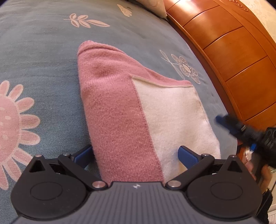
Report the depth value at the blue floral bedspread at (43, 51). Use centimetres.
Roughly 14.7 cm.

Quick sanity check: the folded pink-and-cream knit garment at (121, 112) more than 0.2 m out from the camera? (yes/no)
No.

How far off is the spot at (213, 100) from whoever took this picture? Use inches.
Roughly 19.6 in.

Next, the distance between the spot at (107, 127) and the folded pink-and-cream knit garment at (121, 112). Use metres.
Roughly 0.021 m.

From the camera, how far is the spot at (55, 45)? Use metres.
Roughly 0.164 m.

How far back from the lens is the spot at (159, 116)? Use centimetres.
Roughly 16.0 cm.

